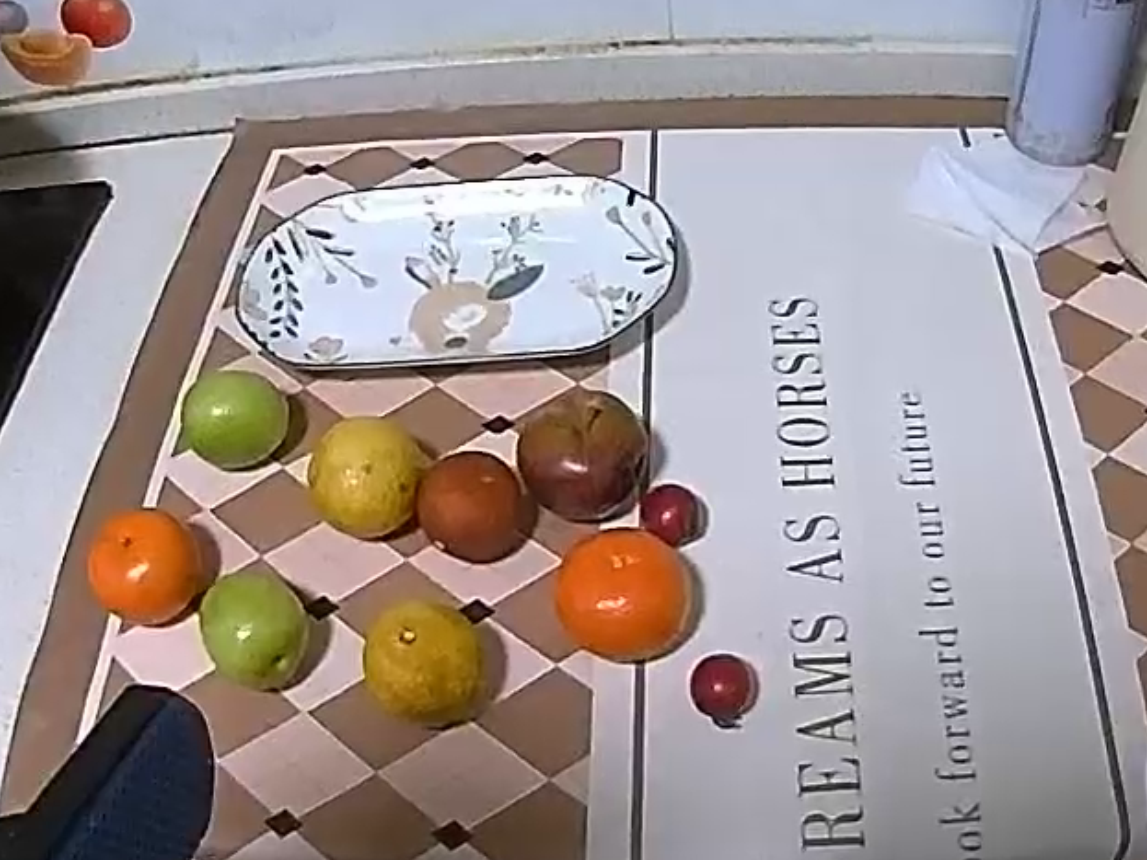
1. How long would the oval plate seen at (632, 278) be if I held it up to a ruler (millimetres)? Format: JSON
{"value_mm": 283}
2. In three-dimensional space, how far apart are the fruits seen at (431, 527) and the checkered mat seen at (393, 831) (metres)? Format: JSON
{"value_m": 0.151}
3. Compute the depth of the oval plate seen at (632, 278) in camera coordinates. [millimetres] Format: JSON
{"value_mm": 694}
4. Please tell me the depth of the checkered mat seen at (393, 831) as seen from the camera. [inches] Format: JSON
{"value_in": 18.9}
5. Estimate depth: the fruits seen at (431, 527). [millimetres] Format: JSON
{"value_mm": 551}
